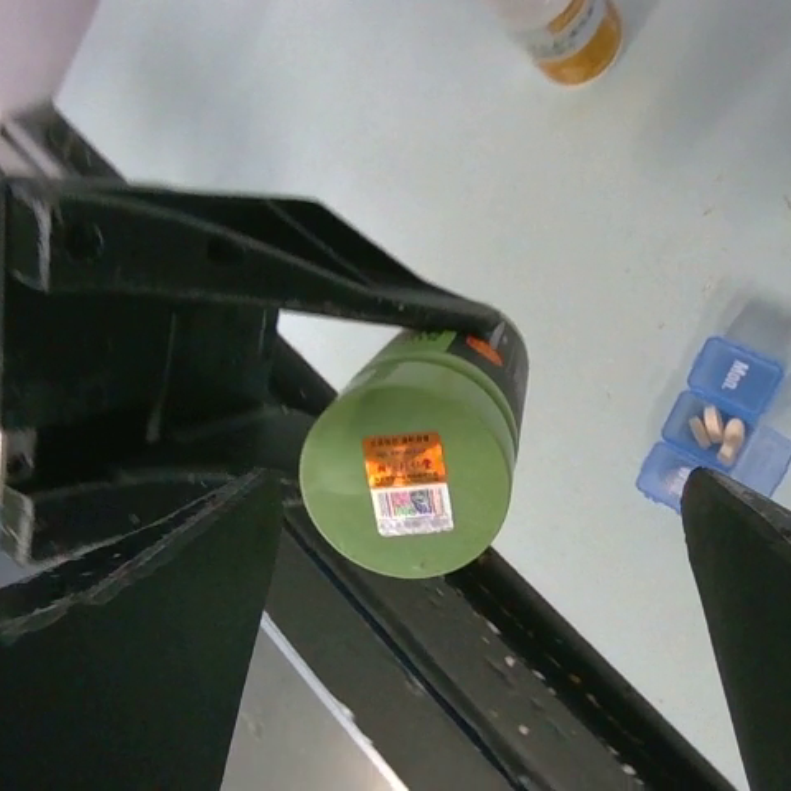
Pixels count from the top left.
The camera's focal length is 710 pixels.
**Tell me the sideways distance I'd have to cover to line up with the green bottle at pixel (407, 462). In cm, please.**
left: 1.7 cm

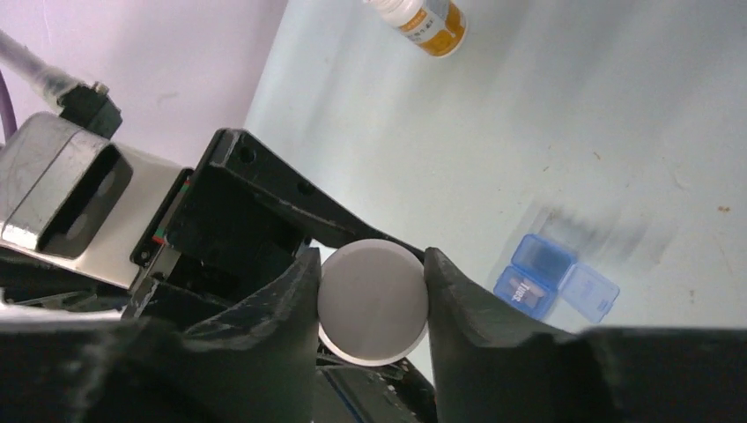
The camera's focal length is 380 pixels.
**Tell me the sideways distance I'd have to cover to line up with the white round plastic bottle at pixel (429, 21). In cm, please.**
right: 4.7 cm

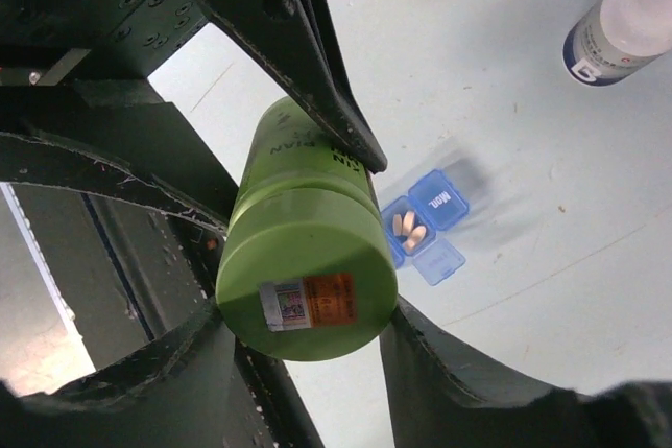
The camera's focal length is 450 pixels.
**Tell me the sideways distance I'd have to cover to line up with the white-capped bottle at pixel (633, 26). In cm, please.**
right: 17.9 cm

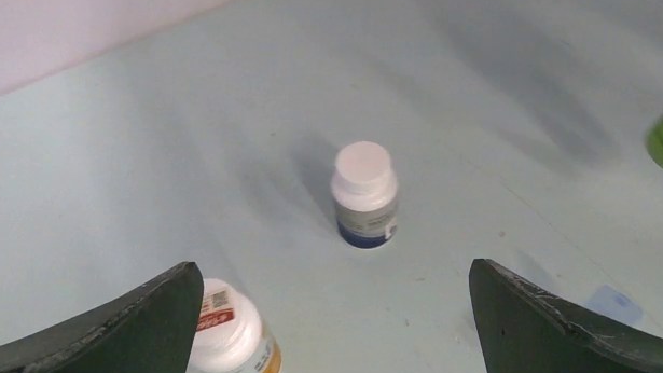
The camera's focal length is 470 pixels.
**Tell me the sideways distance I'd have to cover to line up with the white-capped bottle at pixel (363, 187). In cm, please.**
right: 1.9 cm

